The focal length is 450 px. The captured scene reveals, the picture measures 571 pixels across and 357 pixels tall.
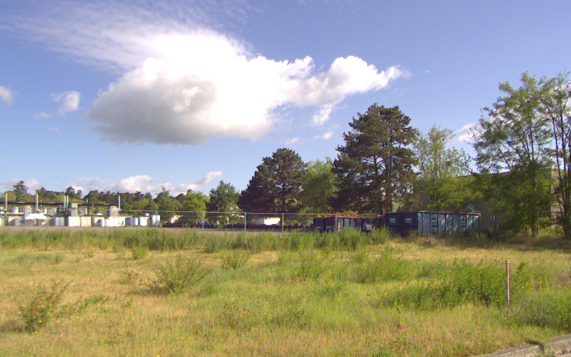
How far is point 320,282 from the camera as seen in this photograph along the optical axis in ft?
29.9

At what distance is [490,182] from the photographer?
1138 inches

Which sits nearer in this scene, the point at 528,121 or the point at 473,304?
the point at 473,304

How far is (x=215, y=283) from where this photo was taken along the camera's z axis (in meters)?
8.81

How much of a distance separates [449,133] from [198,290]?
60830 mm

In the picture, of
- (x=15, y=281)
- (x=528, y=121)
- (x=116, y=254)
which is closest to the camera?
(x=15, y=281)

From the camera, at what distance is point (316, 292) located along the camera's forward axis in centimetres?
799

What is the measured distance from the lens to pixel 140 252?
15.5 meters

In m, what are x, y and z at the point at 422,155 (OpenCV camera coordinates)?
(18.84, -2.92, 64.45)

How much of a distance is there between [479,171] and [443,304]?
2514 cm

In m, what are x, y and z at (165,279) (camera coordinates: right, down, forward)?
(-2.43, 1.96, 8.67)

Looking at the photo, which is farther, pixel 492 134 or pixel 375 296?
pixel 492 134

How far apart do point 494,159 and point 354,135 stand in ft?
138

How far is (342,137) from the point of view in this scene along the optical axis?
69364 millimetres

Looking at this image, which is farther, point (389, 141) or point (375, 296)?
point (389, 141)

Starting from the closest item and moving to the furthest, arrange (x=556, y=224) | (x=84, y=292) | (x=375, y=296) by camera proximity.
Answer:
(x=375, y=296) < (x=84, y=292) < (x=556, y=224)

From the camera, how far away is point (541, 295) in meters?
7.27

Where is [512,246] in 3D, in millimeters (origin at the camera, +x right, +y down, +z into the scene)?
(10574, 3124, 21760)

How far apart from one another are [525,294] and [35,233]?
74.3 ft

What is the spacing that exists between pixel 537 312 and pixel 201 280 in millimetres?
5876

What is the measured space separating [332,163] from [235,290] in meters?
61.9

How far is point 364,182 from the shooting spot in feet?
205

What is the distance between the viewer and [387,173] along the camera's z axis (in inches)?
2599
